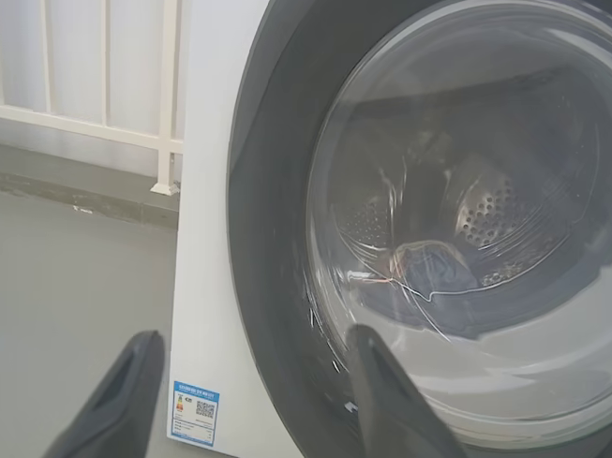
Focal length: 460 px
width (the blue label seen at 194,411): 6.6 centimetres
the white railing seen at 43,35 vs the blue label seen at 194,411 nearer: the blue label
